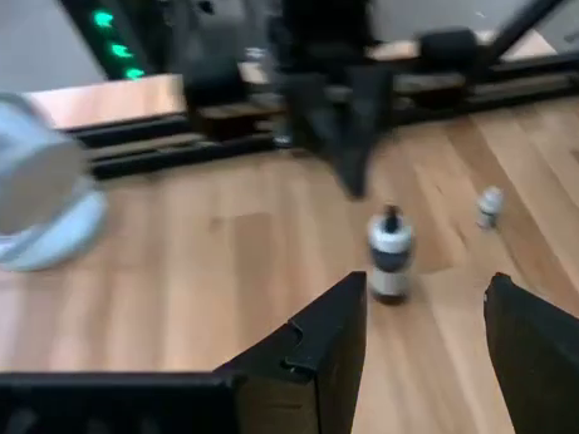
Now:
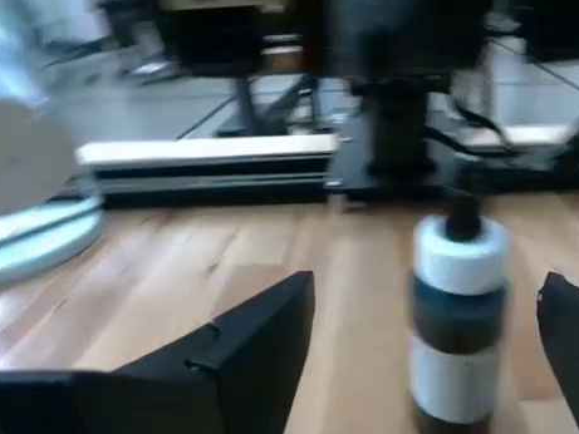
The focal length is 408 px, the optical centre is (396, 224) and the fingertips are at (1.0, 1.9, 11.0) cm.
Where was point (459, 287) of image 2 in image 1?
[396, 253]
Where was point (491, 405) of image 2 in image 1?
[408, 282]
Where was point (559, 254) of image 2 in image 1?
[440, 176]
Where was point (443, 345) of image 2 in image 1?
[389, 271]
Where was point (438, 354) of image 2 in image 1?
[386, 273]
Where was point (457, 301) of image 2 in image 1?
[395, 257]
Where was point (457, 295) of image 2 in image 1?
[395, 255]
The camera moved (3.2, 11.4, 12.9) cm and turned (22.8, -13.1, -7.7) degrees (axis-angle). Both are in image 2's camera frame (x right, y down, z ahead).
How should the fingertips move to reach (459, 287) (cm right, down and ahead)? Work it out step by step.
In image 1: (396, 253)
Lens distortion: small
Without the rotation = (396, 253) rotated by (-22.8, 13.1, 7.7) degrees = (481, 441)
Shift in y = 441 - 287 = 154 px
Pixels from centre = 441 - 224 = 217 px
Depth = (focal length * move down - pixels from centre * move ahead) / shift = (408 * 11.4 - 217 * 12.9) / 154 = (4651.2 - 2799.3) / 154 = 1851.9 / 154 = 12.0 cm
Right of the camera = (x - centre x) * depth / focal length = (459 - 396) * 12.0 / 408 = 1.9 cm
Down from the camera = (y - centre y) * depth / focal length = (287 - 224) * 12.0 / 408 = 1.9 cm
From the fingertips = (right, down, depth) - fingertips = (1.9, 1.9, 12.0) - (1.0, 1.9, 11.0) = (0.9, 0.0, 1.0) cm
If I closed now, would that point be between the fingertips? maybe
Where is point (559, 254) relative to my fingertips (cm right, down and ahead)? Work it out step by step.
In image 1: (440, 176)
Lens distortion: small
Without the rotation = (440, 176) rotated by (-22.8, 13.1, 7.7) degrees = (538, 358)
Shift in y = 358 - 254 = 104 px
Pixels from centre = 358 - 224 = 134 px
Depth = (focal length * move down - pixels from centre * move ahead) / shift = (408 * 11.4 - 134 * 12.9) / 104 = (4651.2 - 1728.6) / 104 = 2922.6 / 104 = 28.1 cm
Right of the camera = (x - centre x) * depth / focal length = (559 - 396) * 28.1 / 408 = 11.2 cm
Down from the camera = (y - centre y) * depth / focal length = (254 - 224) * 28.1 / 408 = 2.1 cm
From the fingertips = (right, down, depth) - fingertips = (11.2, 2.1, 28.1) - (1.0, 1.9, 11.0) = (10.2, 0.2, 17.1) cm
If I closed now, would that point be between the fingertips? no
